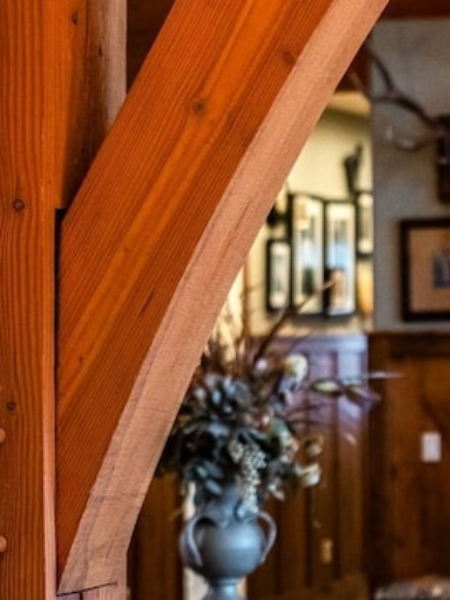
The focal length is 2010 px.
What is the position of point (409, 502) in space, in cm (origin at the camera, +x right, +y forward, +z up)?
(74, 807, -81)

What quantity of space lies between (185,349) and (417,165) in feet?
17.1

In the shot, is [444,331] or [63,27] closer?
[63,27]

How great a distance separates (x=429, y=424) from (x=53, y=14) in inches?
207

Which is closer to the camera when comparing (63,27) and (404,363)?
(63,27)

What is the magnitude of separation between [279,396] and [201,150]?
2.85 meters

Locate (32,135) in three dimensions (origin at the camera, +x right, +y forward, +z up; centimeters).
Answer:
(-28, 298, 24)

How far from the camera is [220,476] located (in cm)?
554

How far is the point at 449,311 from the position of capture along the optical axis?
26.3 feet

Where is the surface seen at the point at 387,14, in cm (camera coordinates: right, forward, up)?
(65, 802, 113)

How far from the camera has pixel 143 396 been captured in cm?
295

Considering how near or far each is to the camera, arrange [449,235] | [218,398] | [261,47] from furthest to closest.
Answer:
[449,235] > [218,398] > [261,47]

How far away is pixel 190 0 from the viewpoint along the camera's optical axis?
2.89 metres

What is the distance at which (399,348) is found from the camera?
26.5ft

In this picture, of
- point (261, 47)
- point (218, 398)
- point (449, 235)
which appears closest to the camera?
point (261, 47)

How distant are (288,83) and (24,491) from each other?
711 mm

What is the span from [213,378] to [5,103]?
8.67ft

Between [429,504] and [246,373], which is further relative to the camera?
[429,504]

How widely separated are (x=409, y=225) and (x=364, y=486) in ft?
12.3

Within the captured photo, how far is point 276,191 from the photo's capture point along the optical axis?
3007 millimetres

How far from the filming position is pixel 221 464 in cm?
554

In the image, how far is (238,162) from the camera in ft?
9.33

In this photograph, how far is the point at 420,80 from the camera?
8.05 meters
